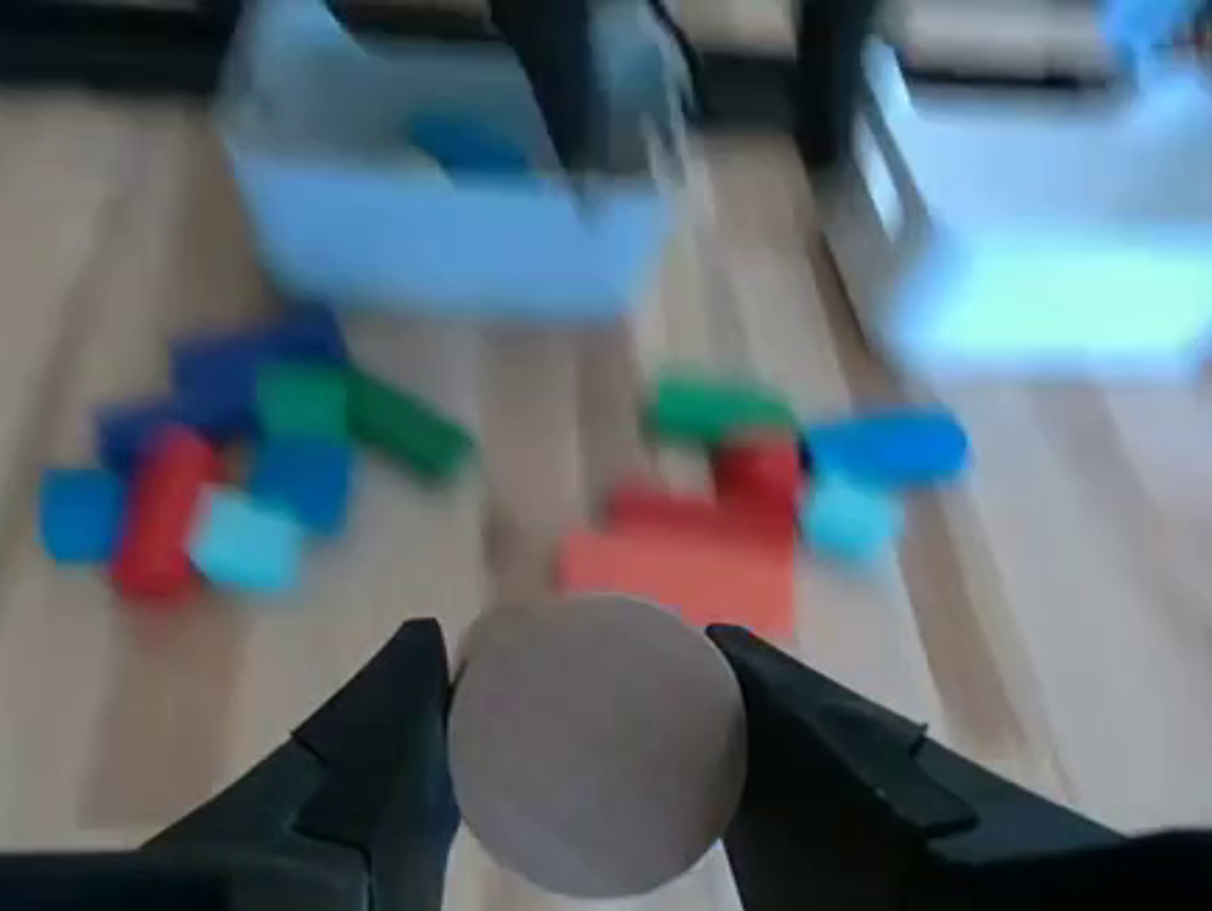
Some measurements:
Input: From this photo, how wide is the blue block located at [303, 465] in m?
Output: 0.039 m
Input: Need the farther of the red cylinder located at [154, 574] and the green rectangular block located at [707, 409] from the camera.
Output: the green rectangular block
